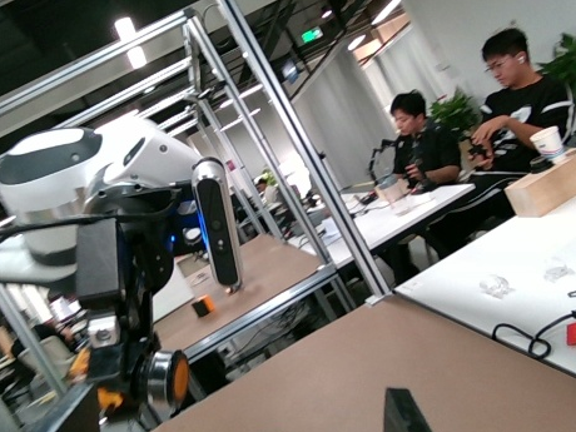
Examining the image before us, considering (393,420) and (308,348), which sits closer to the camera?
(393,420)

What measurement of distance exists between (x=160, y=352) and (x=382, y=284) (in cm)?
98.7

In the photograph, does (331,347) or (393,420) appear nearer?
(393,420)

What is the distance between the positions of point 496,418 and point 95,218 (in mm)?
585

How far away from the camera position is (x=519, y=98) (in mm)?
2447

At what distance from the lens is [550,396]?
2.133 ft

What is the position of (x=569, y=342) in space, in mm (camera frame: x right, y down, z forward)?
(425, 191, 732)

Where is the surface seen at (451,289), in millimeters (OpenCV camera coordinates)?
(384, 174, 1142)

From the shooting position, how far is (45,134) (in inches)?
18.62

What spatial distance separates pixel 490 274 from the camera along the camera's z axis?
1.11 metres

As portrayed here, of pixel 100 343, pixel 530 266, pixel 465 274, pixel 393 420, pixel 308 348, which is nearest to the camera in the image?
pixel 393 420

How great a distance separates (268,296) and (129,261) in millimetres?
1638

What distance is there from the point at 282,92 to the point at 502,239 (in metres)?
0.69

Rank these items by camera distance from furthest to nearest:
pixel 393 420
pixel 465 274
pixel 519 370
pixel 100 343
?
pixel 465 274
pixel 519 370
pixel 100 343
pixel 393 420

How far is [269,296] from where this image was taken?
1997mm

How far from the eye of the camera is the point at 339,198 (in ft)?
4.27

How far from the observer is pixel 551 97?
2365 millimetres

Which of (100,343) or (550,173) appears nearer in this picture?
(100,343)

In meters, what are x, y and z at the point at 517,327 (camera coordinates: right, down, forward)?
(0.402, 0.195, 0.850)

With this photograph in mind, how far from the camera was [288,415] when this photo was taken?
978mm

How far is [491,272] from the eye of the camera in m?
1.12

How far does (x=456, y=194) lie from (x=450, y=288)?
103.9 centimetres

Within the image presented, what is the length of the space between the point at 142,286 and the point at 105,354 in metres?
0.06
